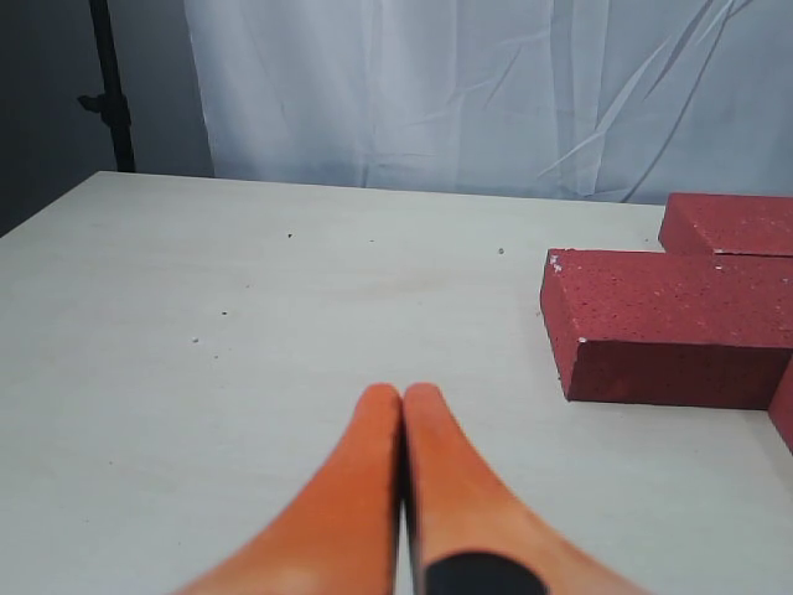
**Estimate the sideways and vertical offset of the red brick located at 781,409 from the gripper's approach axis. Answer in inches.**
right 9.3 inches / down 5.6 inches

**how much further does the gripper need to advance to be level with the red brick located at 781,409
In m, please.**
about 0.225 metres

